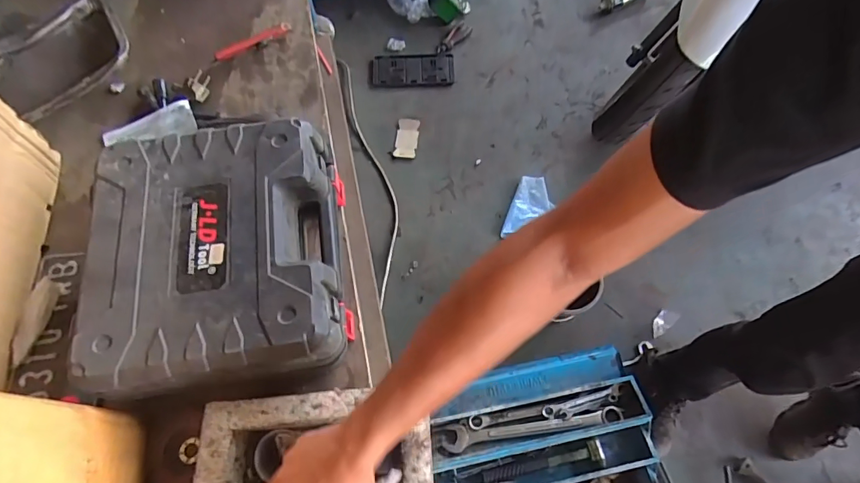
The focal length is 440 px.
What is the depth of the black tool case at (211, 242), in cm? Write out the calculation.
Opposite edges: (73, 317), (353, 315)
Physical size ≈ 34.5 cm
Size in the image = sqrt((353 - 73)^2 + (317 - 315)^2) = 280 px
Depth = focal length * physical size / size in the image = 440 * 34.5 / 280 = 54.2 cm
